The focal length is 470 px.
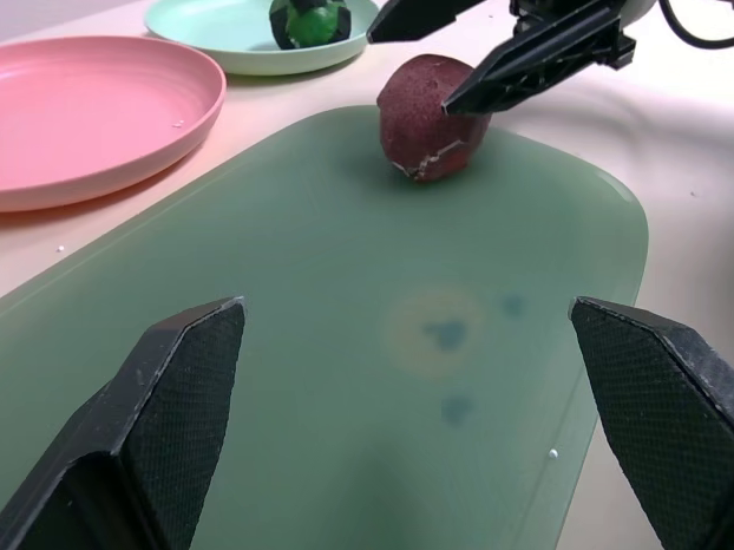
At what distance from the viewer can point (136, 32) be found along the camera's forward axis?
42.4 centimetres

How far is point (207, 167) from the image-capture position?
0.880ft

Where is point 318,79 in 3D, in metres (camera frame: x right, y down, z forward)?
(-0.038, -0.152, 0.360)

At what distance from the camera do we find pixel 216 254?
0.211 metres

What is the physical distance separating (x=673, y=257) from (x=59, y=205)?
29.7 centimetres

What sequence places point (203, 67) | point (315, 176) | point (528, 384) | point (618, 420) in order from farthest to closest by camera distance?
1. point (203, 67)
2. point (315, 176)
3. point (528, 384)
4. point (618, 420)

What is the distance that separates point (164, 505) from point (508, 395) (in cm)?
12.4

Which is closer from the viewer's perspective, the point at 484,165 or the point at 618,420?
the point at 618,420

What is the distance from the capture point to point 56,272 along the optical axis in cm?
20.3

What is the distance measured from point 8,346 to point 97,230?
7.3cm

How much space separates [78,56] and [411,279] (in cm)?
31.4

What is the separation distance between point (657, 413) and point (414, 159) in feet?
0.596

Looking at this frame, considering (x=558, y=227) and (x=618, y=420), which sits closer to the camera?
(x=618, y=420)

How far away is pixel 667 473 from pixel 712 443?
11mm

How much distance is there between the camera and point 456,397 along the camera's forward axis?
0.161 meters

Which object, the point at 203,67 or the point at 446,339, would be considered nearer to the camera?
the point at 446,339

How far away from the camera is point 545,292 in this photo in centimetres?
19.6

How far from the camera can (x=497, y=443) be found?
0.149 meters

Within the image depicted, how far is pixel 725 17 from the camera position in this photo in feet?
1.561

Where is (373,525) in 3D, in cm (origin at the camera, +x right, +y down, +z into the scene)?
(0.2, 7.0, 13.0)

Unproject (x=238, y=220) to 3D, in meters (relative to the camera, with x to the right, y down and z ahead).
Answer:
(-0.063, -0.027, 0.229)

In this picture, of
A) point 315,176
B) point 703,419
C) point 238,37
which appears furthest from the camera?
point 238,37

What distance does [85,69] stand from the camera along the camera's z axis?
33.7cm
